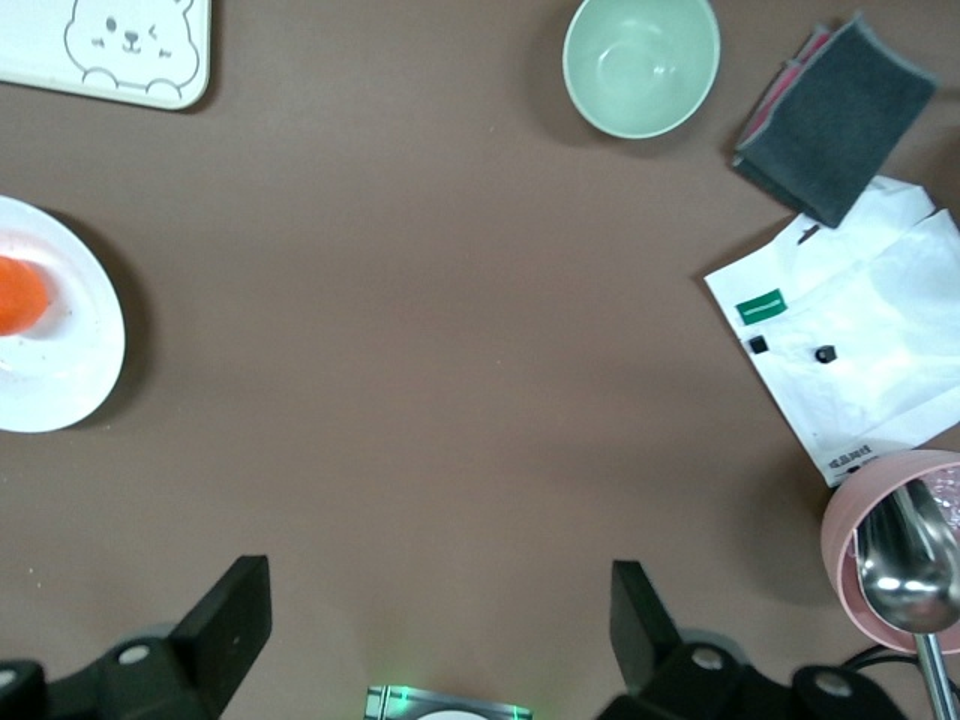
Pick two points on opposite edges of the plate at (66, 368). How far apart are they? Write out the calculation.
Physical span ≈ 19.8 cm
Opposite edges: (62, 428), (63, 225)
Span in pixels = √((63 − 62)² + (428 − 225)²) = 203 px
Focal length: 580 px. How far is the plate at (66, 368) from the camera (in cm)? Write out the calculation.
Distance from the camera = focal length × physical span / span in pixels = 580 × 19.8 / 203 = 56.6 cm
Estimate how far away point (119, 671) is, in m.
0.10
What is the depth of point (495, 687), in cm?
67.6
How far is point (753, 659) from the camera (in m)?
0.66
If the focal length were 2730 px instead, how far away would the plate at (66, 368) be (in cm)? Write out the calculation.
Distance from the camera = focal length × physical span / span in pixels = 2730 × 19.8 / 203 = 266.3 cm
